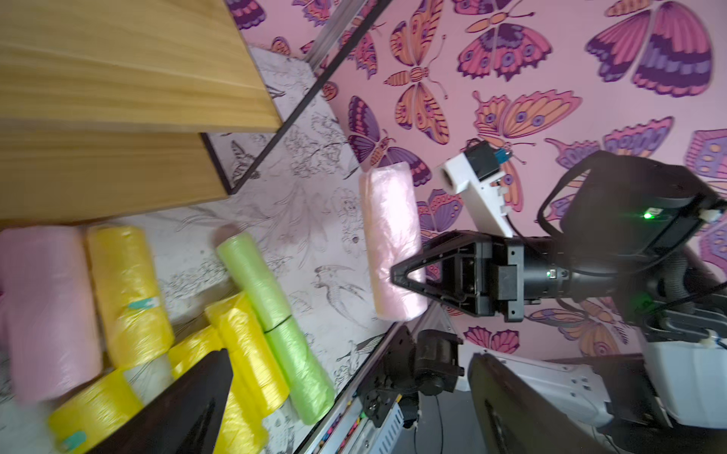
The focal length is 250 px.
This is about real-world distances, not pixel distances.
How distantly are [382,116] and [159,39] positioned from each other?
0.567 m

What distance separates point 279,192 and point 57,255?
31.0cm

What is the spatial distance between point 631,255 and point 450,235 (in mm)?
129

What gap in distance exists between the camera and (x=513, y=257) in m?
0.202

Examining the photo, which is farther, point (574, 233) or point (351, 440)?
point (351, 440)

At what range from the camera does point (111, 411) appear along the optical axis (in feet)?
0.726

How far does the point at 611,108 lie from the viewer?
18.54 inches

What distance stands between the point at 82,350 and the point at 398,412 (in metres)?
0.485

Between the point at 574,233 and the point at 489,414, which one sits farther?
the point at 574,233

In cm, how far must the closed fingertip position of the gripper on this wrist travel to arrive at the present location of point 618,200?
21.7

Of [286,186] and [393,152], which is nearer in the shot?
[286,186]

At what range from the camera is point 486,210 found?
0.772 ft

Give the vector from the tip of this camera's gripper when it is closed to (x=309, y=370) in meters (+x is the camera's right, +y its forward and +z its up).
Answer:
(-0.059, 0.263, -0.144)

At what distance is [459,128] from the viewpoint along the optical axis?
2.042 feet

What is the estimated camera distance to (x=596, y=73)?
471 mm

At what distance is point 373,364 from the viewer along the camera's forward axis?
489 millimetres

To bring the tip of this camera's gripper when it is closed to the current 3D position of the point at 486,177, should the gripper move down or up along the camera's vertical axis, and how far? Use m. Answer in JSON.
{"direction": "up", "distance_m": 0.090}

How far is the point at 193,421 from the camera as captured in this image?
0.077m

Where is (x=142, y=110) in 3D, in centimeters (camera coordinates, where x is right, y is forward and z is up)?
(-17.2, 21.0, 8.6)

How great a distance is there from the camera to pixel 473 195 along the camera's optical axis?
0.794 feet

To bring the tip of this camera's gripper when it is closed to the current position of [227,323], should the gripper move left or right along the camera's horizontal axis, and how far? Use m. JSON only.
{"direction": "left", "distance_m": 0.153}

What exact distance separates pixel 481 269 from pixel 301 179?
42.7 cm

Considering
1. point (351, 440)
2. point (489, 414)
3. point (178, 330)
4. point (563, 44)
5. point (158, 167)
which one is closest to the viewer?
point (489, 414)

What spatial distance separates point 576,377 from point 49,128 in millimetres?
630

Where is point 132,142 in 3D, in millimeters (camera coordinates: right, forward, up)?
(-297, 346, 103)

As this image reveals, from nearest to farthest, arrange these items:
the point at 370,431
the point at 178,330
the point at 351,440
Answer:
the point at 178,330, the point at 351,440, the point at 370,431

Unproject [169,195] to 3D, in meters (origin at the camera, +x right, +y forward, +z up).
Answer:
(-0.252, 0.354, 0.035)
